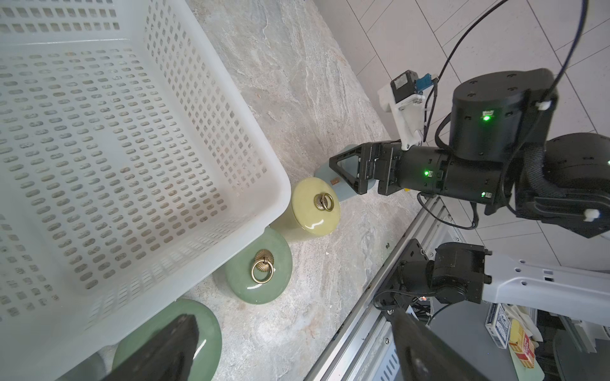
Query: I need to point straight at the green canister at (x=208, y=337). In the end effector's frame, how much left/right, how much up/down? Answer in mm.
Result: left 77 millimetres, down 96 millimetres
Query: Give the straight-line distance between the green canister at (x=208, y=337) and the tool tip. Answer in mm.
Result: 133 millimetres
